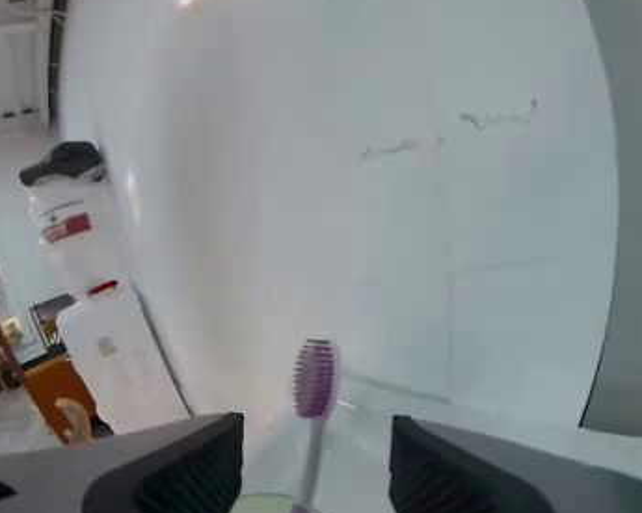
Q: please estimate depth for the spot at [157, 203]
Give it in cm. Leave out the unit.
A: 50.7
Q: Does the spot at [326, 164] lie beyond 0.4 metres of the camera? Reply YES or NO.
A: NO.
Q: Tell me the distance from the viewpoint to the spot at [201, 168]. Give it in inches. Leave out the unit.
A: 13.8
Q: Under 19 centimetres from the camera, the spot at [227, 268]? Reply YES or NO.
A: NO.
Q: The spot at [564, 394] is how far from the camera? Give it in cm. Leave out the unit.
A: 13.3
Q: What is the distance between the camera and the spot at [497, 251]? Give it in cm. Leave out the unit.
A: 14.9
